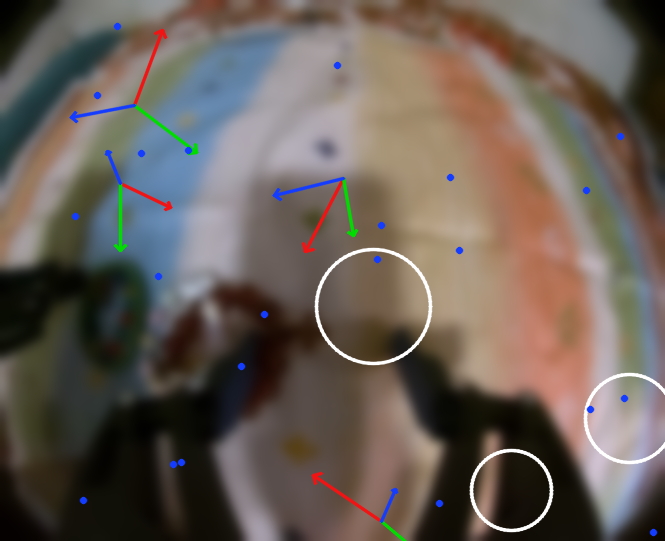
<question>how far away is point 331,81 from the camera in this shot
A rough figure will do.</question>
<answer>From the viewpoint of this photo, point 331,81 is 0.20 m away.</answer>
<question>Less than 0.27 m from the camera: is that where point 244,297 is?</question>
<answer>yep</answer>
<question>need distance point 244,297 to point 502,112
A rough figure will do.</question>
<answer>The distance from point 244,297 to point 502,112 is 0.34 m.</answer>
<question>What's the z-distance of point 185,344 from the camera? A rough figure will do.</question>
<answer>Point 185,344 has a depth from the camera of 0.11 m.</answer>
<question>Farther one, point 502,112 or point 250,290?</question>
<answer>Out of point 502,112 and point 250,290, the one further from the camera is point 502,112.</answer>
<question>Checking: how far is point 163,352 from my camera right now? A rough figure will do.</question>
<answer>The depth of point 163,352 is 0.11 m.</answer>
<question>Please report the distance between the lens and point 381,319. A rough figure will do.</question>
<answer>Seen from the camera, point 381,319 lies at a depth of 0.12 m.</answer>
